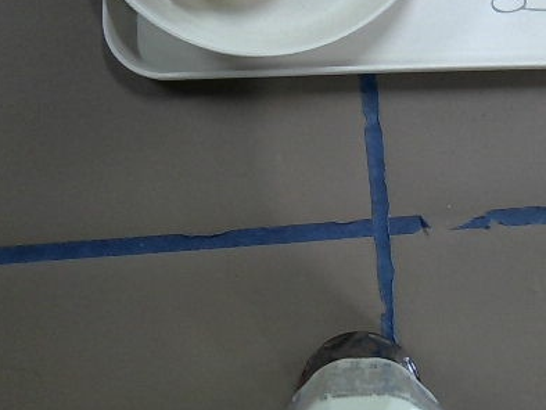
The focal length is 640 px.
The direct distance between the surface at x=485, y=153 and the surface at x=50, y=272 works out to 25.5 cm.
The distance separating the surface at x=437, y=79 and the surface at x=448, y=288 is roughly 11.8 cm.
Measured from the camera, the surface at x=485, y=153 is 35.2 cm away.
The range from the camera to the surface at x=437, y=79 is 35.9 cm.
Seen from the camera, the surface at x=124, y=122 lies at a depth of 37.7 cm.
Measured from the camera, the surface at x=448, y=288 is 34.7 cm away.
